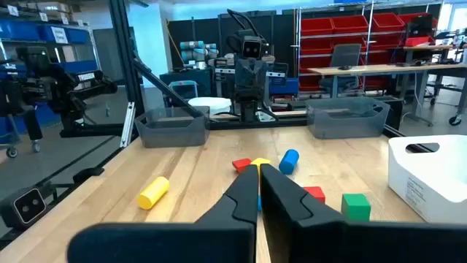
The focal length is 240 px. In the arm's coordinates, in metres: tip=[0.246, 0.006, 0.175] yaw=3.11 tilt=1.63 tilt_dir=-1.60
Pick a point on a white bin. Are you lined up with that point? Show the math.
White bin: at (440, 193)
Going straight down, the gripper lands: below the picture
Offset right in the picture ≈ 0.234 m
Offset up in the picture ≈ 0.157 m
Picture right, in the arm's axes = (cos(yaw), sin(yaw)) = (cos(3.11), sin(3.11)) = (-1.000, 0.032)
Picture up, in the arm's axes = (-sin(yaw), cos(yaw)) = (-0.032, -1.000)
Move = offset right × picture right + offset up × picture up = 0.234 × (-1.000, 0.032) + 0.157 × (-0.032, -1.000) = (-0.239, -0.150) m
Target = tip + move = (0.246, 0.006) + (-0.239, -0.150) = (0.007, -0.144) m
Distance to move = √((-0.239)² + (-0.150)²) = 0.282 m
Lined up (within 0.02 m)? 0.282 ≥ 0.02, so no
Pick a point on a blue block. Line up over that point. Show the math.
Blue block: at (287, 164)
Going straight down, the gripper lands: below the picture
Offset right in the picture ≈ 0.080 m
Offset up in the picture ≈ 0.327 m
Picture right, in the arm's axes = (cos(yaw), sin(yaw)) = (cos(3.11), sin(3.11)) = (-1.000, 0.032)
Picture up, in the arm's axes = (-sin(yaw), cos(yaw)) = (-0.032, -1.000)
Move = offset right × picture right + offset up × picture up = 0.080 × (-1.000, 0.032) + 0.327 × (-0.032, -1.000) = (-0.090, -0.324) m
Target = tip + move = (0.246, 0.006) + (-0.090, -0.324) = (0.156, -0.318) m
Distance to move = √((-0.090)² + (-0.324)²) = 0.336 m
Lined up before moving (within 0.02 m)? 0.336 ≥ 0.02, so no
